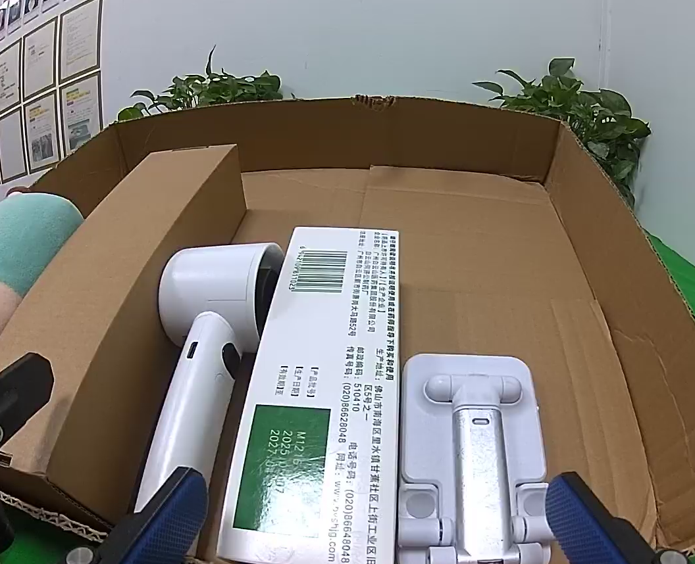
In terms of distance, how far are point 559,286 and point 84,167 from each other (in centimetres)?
43.2

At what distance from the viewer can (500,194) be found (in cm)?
34.2

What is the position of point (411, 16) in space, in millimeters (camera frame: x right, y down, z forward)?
(164, -791, 985)

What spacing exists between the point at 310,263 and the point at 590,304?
0.185 meters

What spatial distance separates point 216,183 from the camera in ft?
0.880

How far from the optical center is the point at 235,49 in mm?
1088

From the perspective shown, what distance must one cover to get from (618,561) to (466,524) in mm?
81

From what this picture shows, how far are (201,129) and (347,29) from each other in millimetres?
901

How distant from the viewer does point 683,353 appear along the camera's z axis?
143mm

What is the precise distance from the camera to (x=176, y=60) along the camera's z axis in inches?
43.85

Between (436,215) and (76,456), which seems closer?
(76,456)

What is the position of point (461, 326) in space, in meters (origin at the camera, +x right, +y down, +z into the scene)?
(0.066, 0.025, 0.228)

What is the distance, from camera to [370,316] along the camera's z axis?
185 millimetres

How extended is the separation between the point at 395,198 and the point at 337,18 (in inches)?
39.25

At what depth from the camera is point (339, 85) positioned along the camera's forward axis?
1.109m

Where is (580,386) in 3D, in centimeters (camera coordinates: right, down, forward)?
(12.9, 5.4, 19.1)

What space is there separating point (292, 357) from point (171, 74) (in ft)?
4.421

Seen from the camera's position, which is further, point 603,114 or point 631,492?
point 603,114

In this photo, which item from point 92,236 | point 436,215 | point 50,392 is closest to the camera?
point 50,392

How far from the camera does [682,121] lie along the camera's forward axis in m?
0.586

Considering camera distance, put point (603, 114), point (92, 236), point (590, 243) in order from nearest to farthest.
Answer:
point (92, 236) < point (590, 243) < point (603, 114)

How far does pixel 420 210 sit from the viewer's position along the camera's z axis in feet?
1.055

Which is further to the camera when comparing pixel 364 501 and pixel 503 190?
pixel 503 190
